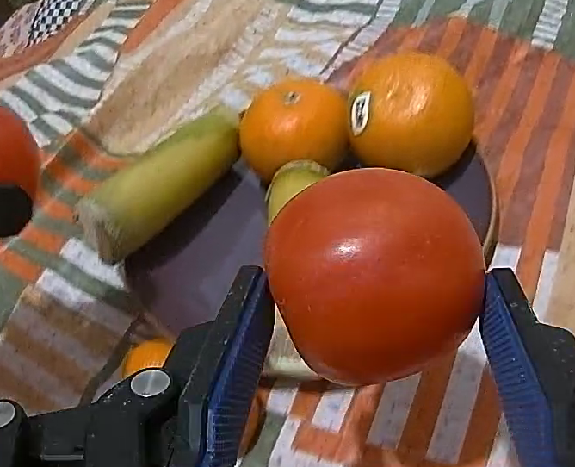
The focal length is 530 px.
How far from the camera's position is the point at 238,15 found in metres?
0.422

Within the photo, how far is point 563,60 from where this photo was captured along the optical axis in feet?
1.039

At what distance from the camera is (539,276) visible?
0.717 ft

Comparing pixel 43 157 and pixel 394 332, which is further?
pixel 43 157

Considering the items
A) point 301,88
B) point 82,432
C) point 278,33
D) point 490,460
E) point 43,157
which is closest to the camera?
point 82,432

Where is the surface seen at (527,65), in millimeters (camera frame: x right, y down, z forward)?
(162, -112, 322)

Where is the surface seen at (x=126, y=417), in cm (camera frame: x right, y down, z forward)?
(-2.5, 2.9, 7.7)

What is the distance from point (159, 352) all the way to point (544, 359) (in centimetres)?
17.5

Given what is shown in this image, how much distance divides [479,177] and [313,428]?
0.145 m

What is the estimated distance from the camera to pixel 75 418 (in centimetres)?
8.2

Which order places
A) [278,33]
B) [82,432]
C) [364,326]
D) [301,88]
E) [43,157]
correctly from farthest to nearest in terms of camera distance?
1. [278,33]
2. [43,157]
3. [301,88]
4. [364,326]
5. [82,432]

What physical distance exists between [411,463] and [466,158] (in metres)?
0.157

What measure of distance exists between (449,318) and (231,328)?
0.141ft

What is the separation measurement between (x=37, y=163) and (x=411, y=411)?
170 millimetres

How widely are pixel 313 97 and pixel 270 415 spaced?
0.537 feet

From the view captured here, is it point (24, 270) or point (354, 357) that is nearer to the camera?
point (354, 357)

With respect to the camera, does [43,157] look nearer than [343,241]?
No

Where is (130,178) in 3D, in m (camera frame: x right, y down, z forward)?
(-0.080, -0.025, 0.260)

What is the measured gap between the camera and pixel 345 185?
11.2cm

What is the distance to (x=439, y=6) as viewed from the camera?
0.363 m

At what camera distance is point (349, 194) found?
0.357ft

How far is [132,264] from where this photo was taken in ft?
0.882

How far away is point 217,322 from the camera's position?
100 mm
